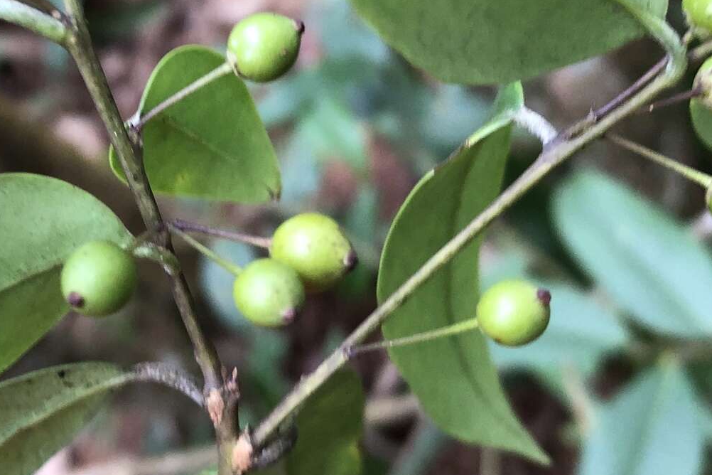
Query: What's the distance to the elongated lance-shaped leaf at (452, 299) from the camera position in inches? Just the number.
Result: 5.2
